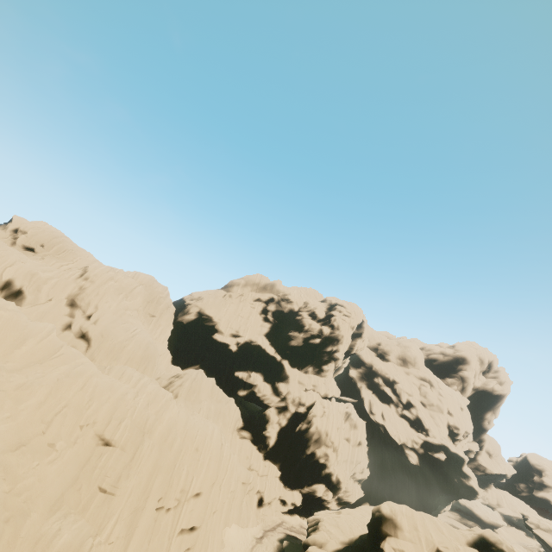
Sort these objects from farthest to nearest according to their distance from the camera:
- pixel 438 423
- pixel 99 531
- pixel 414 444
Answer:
pixel 438 423
pixel 414 444
pixel 99 531

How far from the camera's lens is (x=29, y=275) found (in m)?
31.9

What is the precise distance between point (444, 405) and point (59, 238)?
81.5 metres

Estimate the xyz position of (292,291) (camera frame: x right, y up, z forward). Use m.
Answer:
(4.02, -3.82, 66.00)

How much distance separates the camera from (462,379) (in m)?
78.4

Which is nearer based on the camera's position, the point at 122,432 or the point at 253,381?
the point at 122,432

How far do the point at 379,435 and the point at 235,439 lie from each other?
31.0 m

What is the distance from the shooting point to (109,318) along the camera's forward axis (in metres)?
35.1

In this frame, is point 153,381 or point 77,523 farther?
point 153,381

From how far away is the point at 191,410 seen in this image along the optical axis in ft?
112

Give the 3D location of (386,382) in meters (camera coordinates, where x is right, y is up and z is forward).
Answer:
(26.60, -25.57, 66.25)

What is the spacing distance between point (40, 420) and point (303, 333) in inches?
1674

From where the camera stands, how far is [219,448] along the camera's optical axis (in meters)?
30.5

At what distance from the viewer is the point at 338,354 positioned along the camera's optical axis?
54.4 metres

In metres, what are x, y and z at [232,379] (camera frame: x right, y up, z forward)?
(-8.11, -19.36, 51.41)

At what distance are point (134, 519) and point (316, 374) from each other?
37.2 metres

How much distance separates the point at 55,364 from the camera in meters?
21.4

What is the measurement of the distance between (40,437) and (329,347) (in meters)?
44.8

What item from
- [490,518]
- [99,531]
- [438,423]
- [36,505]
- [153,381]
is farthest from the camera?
[490,518]

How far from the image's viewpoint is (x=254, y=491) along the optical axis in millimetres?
38031

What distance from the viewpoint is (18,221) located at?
43.1 metres

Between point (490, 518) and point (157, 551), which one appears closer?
point (157, 551)

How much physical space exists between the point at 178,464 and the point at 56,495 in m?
12.4
